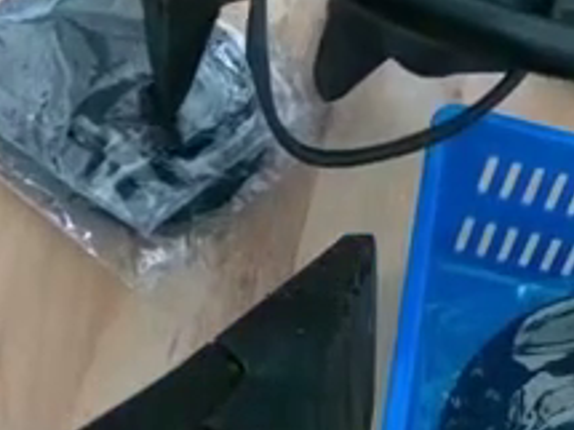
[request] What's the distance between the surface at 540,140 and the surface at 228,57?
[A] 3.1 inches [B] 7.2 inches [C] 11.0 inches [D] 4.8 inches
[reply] [D]
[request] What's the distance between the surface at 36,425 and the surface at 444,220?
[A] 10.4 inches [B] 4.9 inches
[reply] [B]
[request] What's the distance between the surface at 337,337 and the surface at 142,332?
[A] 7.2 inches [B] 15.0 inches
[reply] [A]
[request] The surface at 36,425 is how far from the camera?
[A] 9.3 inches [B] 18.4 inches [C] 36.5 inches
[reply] [A]
